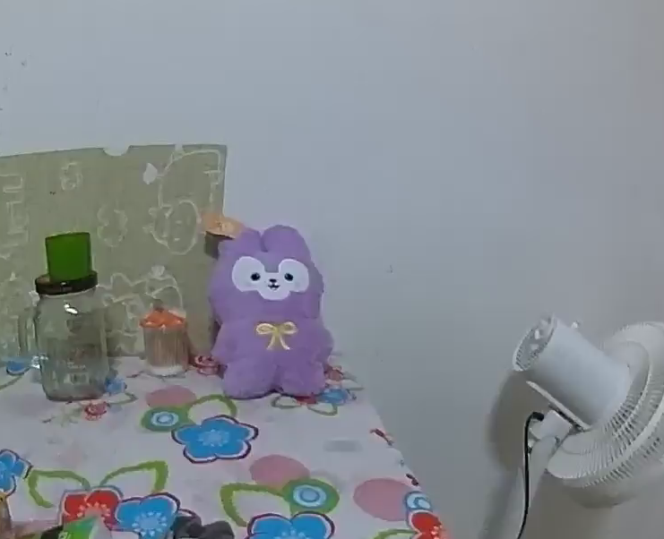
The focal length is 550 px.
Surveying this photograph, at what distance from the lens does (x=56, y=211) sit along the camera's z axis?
25.66 inches

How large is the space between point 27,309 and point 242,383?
32.6 centimetres

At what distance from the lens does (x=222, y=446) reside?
497 mm

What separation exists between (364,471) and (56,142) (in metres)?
0.54

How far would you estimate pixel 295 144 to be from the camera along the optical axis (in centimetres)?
71.1

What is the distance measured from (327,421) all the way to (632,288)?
2.113 feet

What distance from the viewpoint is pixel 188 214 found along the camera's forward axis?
697 millimetres

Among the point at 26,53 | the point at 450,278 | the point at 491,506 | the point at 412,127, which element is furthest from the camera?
the point at 491,506

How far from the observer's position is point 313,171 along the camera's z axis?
724mm

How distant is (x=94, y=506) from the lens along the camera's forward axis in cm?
38.5

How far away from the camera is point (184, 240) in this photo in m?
0.70

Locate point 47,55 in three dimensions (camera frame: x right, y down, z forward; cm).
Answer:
(-34.1, -29.9, 60.6)

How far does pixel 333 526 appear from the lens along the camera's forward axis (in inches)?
15.43

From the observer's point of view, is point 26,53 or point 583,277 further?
point 583,277

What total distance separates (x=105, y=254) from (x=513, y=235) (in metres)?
0.58

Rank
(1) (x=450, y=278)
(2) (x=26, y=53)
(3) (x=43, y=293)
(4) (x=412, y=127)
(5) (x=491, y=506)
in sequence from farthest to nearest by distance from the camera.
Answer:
(5) (x=491, y=506), (1) (x=450, y=278), (4) (x=412, y=127), (2) (x=26, y=53), (3) (x=43, y=293)

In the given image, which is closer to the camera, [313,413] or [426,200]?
[313,413]

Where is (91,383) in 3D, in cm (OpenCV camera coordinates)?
(-26.9, 11.9, 57.0)

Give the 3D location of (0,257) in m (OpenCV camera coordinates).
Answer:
(-0.431, -0.040, 0.642)

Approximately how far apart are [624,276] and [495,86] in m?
0.40

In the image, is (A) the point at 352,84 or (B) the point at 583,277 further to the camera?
(B) the point at 583,277

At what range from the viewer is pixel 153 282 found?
70.3 centimetres

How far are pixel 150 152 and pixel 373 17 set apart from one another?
34.2 centimetres
